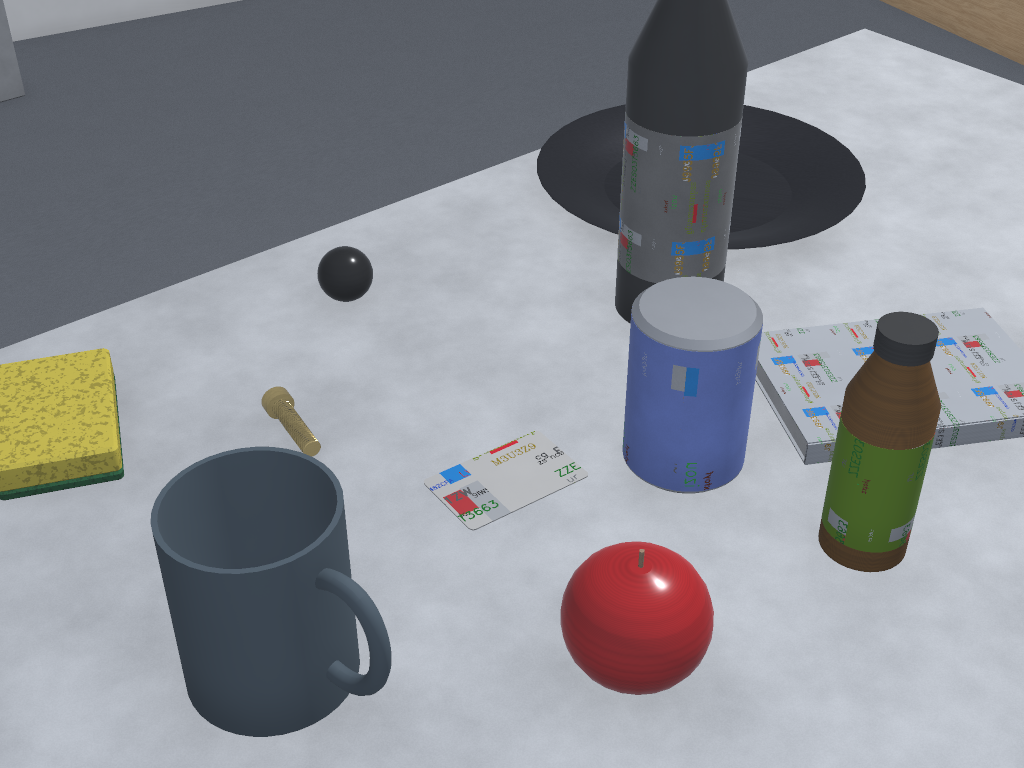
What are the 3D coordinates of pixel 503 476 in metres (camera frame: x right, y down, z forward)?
(-0.005, 0.056, 0.786)

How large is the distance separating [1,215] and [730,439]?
7.399 feet

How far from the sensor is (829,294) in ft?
3.126

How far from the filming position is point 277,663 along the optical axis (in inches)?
23.75

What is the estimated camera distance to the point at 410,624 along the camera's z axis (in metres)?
0.690

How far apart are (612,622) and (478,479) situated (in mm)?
192

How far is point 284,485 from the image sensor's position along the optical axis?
2.121 feet

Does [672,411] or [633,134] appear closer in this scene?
[672,411]

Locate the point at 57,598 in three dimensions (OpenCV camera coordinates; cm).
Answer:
(-24.5, 11.6, 70.5)

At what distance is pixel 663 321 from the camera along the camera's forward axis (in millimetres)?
725

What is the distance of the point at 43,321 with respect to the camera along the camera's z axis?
7.665 ft

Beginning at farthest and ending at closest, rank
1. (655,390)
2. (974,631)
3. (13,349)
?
(13,349) > (655,390) > (974,631)

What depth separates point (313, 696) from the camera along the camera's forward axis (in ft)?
2.056

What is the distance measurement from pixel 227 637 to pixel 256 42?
119.17 inches

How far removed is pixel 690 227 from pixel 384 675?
39.5 cm

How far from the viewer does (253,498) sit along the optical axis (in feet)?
2.139

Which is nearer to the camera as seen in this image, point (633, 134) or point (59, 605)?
point (59, 605)
